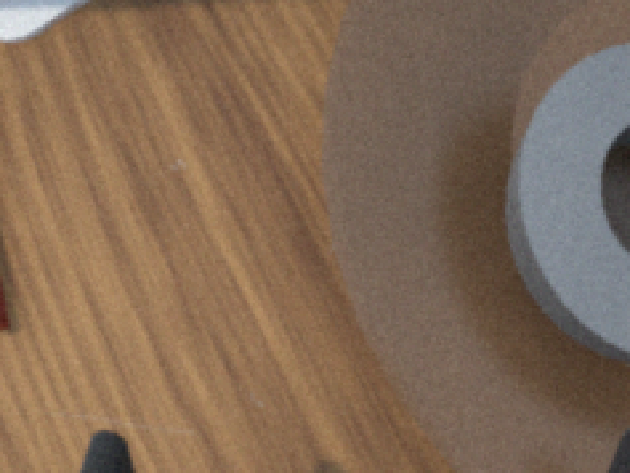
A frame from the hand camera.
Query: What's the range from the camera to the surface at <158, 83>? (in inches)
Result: The camera is 6.3 inches from the surface at <158, 83>.
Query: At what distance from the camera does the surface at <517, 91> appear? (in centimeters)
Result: Approximately 14.1 centimeters.
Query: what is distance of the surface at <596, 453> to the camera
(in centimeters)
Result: 11.7 centimeters, roughly.
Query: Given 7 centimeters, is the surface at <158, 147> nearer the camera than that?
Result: No
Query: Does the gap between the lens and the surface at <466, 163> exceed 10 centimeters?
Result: Yes
